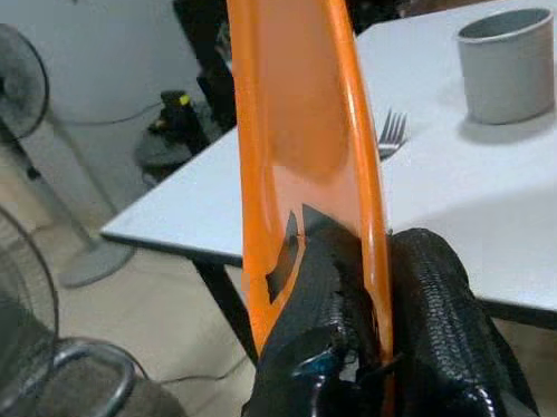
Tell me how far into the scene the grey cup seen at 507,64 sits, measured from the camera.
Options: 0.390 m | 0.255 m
0.390 m
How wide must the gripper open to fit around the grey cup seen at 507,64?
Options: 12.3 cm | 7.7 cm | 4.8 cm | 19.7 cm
7.7 cm
